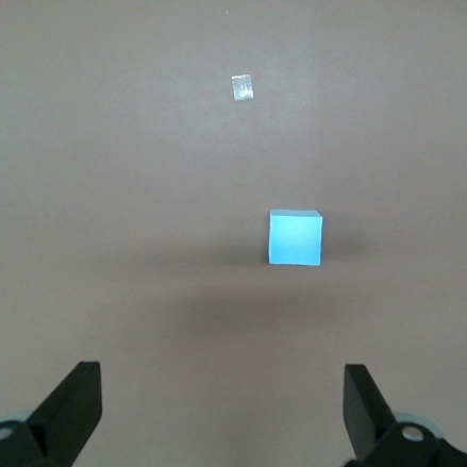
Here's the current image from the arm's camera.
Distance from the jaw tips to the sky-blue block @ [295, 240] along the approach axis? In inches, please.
That'd be 13.4 in.
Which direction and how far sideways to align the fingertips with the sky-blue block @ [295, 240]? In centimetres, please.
6.5 cm to the right, roughly.
